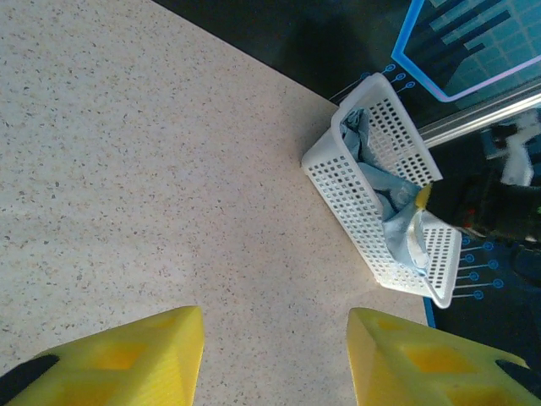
Checking: how far is the table at (127, 169) from my camera right now? (Unit: cm) Just the number.
33.3
From this vantage point, how far off is the spot at (173, 164)? (Unit: cm) Just the number.
37.1
I'm trying to figure out if the spot at (43, 27) or the spot at (389, 236) is closer to the camera. Which?
spot at (43, 27)
